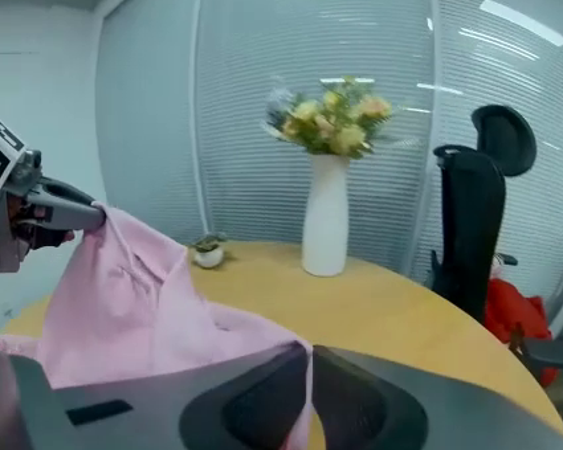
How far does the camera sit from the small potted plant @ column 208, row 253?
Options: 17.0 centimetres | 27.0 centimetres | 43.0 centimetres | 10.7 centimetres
43.0 centimetres
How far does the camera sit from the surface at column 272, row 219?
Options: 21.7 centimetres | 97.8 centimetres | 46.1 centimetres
97.8 centimetres
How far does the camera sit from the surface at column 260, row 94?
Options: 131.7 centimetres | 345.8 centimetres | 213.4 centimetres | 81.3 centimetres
81.3 centimetres
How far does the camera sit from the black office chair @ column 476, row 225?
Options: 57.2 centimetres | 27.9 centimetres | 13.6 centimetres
27.9 centimetres
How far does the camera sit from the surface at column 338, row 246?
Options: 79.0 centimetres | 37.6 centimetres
37.6 centimetres
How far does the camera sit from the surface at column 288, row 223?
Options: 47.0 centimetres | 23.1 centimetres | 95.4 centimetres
95.4 centimetres
